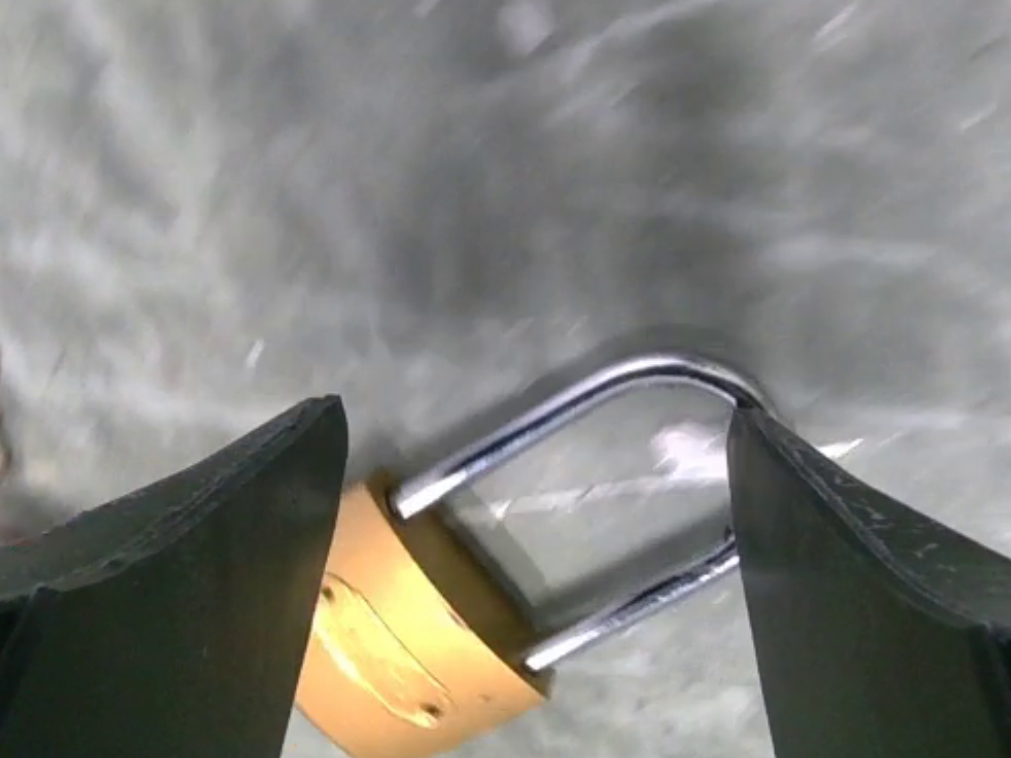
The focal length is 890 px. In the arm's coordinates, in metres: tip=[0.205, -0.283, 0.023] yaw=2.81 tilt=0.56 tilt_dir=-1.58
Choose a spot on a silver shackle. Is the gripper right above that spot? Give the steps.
Silver shackle: at (664, 367)
Spot straight below the gripper: (556, 389)
Offset right in the picture ≈ 0.019 m
Offset up in the picture ≈ 0.006 m
Picture right, in the arm's axes = (cos(yaw), sin(yaw)) = (cos(2.81), sin(2.81)) = (-0.946, 0.326)
Picture up, in the arm's axes = (-sin(yaw), cos(yaw)) = (-0.326, -0.946)
Move = offset right × picture right + offset up × picture up = 0.019 × (-0.946, 0.326) + 0.006 × (-0.326, -0.946) = (-0.020, 0.001) m
Goal = tip + move = (0.205, -0.283) + (-0.020, 0.001) = (0.185, -0.282) m
Length of the move = √((-0.020)² + 0.001²) = 0.02002 m
Lined up (within 0.02 m)? 0.02002 ≥ 0.02, so no
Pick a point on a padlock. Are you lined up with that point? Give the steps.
Padlock: at (427, 660)
Spot straight below the gripper: (556, 389)
Offset right in the picture ≈ -0.023 m
Offset up in the picture ≈ -0.055 m
Picture right, in the arm's axes = (cos(yaw), sin(yaw)) = (cos(2.81), sin(2.81)) = (-0.946, 0.326)
Picture up, in the arm's axes = (-sin(yaw), cos(yaw)) = (-0.326, -0.946)
Move = offset right × picture right + offset up × picture up = -0.023 × (-0.946, 0.326) + (-0.055) × (-0.326, -0.946) = (0.040, 0.045) m
Goal = tip + move = (0.205, -0.283) + (0.040, 0.045) = (0.245, -0.238) m
Length of the move = √(0.040² + 0.045²) = 0.060 m
Lined up (within 0.02 m)? 0.060 ≥ 0.02, so no
